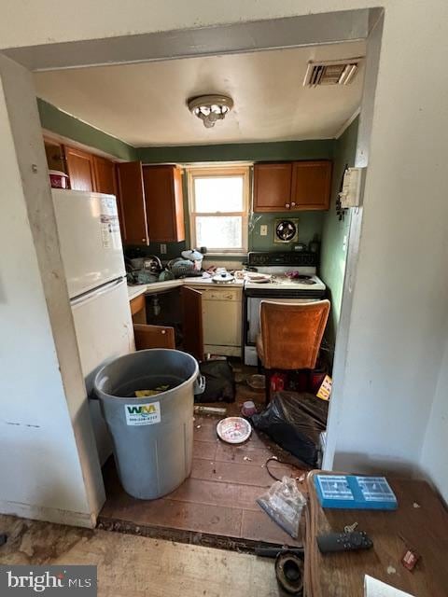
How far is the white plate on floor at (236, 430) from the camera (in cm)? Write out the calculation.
Opposite edges: (216, 430), (252, 430)
Physical size ~ 26.5 cm
Size in the image = 252 - 216 = 36 px
Focal length ~ 280 px
Depth = focal length * physical size / size in the image = 280 * 26.5 / 36 = 206.1 cm
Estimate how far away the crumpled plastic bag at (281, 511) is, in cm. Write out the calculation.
Opposite edges: (258, 497), (298, 537)
Physical size ~ 29.6 cm
Size in the image = sqrt((298 - 258)**2 + (537 - 497)**2) = 57 px
Depth = focal length * physical size / size in the image = 280 * 29.6 / 57 = 145.4 cm
